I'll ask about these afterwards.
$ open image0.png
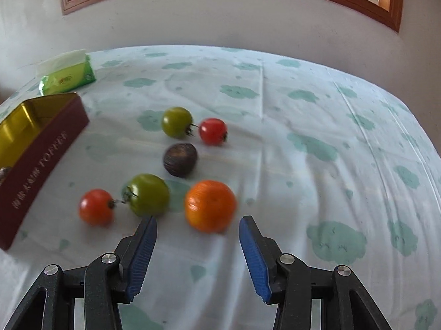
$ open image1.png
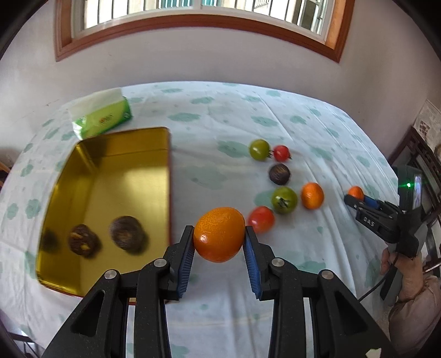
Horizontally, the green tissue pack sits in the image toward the left.
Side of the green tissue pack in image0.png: left.
